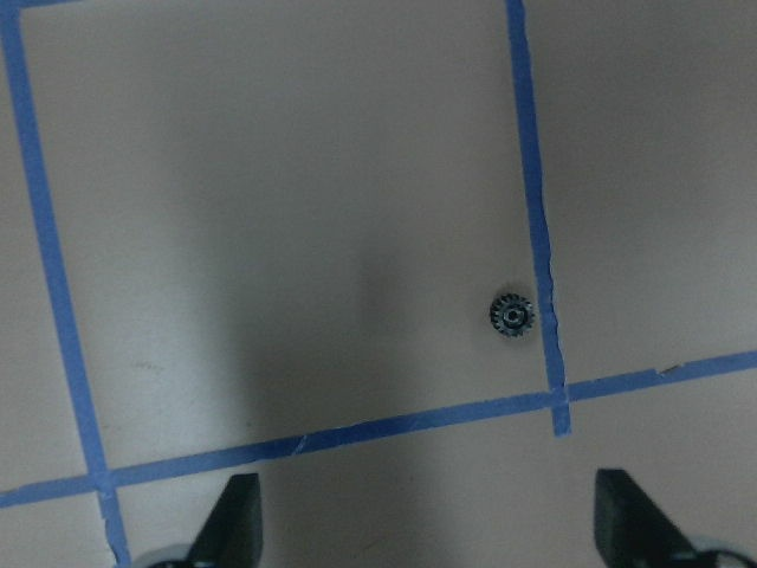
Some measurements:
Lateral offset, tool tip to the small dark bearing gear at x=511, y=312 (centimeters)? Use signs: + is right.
+5.4
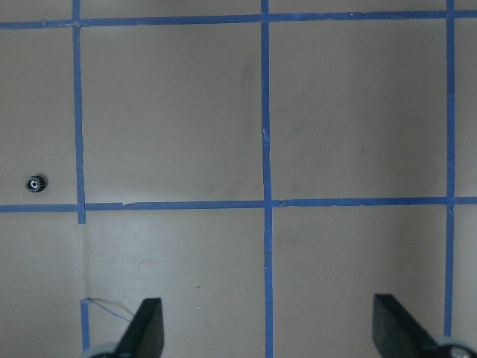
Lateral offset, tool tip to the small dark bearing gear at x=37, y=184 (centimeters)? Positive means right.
-27.5
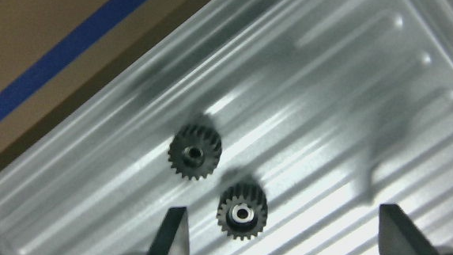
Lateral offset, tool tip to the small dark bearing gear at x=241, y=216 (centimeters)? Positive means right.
-1.7
